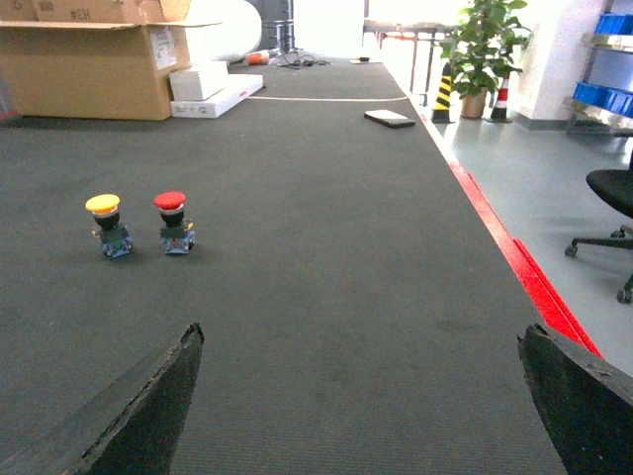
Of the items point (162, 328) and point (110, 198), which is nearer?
point (162, 328)

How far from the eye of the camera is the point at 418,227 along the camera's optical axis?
0.62 m

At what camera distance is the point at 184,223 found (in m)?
0.53

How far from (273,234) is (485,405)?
36.5cm

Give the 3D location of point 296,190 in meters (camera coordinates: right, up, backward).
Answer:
(-0.050, 0.103, -0.739)

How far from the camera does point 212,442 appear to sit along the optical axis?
0.31 meters

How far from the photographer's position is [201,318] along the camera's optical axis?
429 mm

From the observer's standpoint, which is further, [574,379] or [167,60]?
[167,60]

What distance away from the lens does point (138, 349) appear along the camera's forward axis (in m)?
0.39

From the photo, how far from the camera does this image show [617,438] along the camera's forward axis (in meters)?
0.07

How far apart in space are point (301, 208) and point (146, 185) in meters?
0.31

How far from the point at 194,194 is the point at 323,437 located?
529 millimetres

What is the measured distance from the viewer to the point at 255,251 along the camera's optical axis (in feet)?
1.80

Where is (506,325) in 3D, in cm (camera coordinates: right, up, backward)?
(19.7, -8.5, -42.5)

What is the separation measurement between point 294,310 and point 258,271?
91 millimetres

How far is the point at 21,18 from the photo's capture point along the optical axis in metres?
1.09

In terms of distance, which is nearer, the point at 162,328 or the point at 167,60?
the point at 162,328
